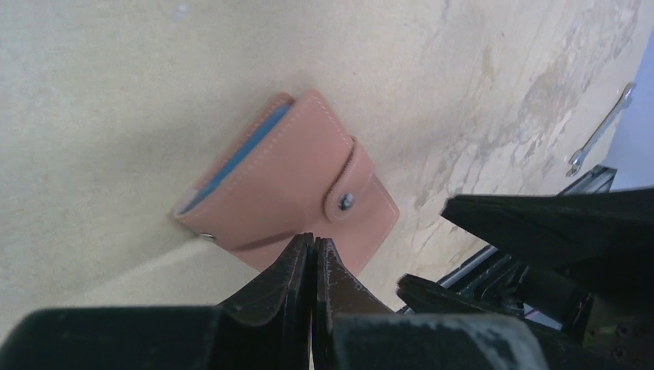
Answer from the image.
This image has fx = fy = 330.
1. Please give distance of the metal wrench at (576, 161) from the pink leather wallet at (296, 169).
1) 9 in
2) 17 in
2
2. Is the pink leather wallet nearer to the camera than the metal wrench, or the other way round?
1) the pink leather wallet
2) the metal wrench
1
